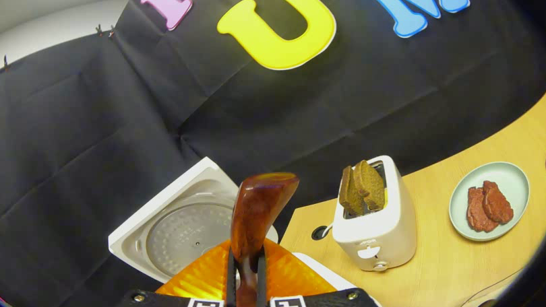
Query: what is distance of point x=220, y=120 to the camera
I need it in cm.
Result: Estimated at 80.1 centimetres.
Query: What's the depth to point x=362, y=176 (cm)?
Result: Around 37.5 centimetres.
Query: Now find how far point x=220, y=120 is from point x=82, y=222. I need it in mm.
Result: ~701 millimetres
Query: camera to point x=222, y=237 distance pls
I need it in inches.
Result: About 12.6 inches.
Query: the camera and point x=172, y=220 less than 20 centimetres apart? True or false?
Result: false
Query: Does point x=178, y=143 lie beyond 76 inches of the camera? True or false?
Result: false
